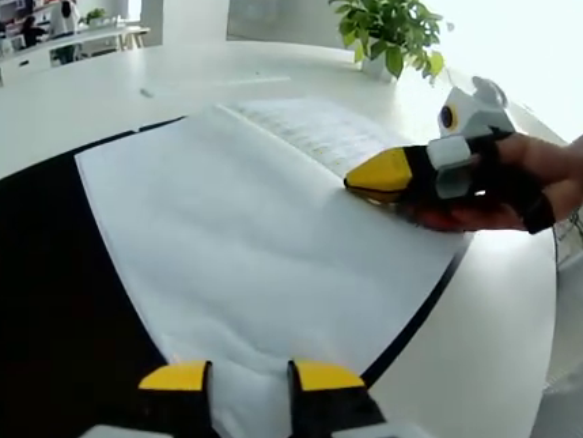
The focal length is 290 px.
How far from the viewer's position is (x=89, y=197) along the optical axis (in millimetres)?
183

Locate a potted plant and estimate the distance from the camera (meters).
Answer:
(396, 26), 0.657 meters

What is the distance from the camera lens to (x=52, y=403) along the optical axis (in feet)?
0.25

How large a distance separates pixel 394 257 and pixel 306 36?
304.3 cm

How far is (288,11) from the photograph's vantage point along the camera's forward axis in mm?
2493

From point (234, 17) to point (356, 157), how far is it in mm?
3650

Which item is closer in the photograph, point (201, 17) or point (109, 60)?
point (109, 60)

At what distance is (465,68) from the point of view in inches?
69.33

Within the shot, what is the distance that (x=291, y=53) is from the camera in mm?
878

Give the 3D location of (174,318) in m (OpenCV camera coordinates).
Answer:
(-0.058, 0.051, 0.130)

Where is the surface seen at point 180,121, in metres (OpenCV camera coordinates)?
(-0.123, -0.112, 0.293)

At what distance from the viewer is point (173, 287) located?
143 mm

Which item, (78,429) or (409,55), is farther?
(409,55)

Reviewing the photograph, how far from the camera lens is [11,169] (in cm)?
19.1

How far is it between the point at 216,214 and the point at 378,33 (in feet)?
2.65

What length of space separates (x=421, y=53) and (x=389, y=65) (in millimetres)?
168

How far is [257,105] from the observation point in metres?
0.34

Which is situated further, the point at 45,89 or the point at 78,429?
the point at 45,89
